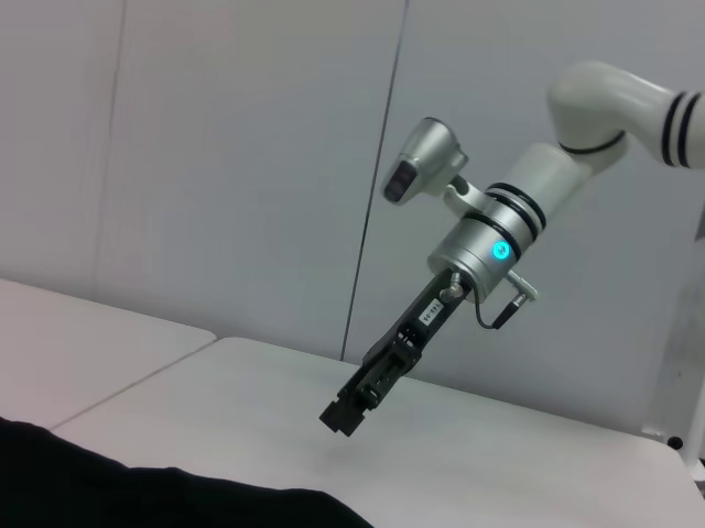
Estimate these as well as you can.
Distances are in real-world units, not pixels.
From the point at (303, 281) to the point at (331, 508) it is 42.2 centimeters.
In the comparison between the point at (224, 191) and the point at (339, 490), the closer to the camera is the point at (339, 490).
Measured point to point, the point at (224, 191) and the point at (286, 142) are 10.8 centimeters apart.
The estimated depth of the point at (665, 36) from the camera is 74.2 centimeters.
The estimated depth of the point at (303, 281) from the camera is 88.4 centimeters.
The distance from the camera to the point at (331, 508) is 49.6 centimeters.
From the point at (229, 329) to the point at (339, 490) it is 40.1 centimeters.
From the viewpoint of this photo, the point at (229, 329) is 91.4 centimeters away.
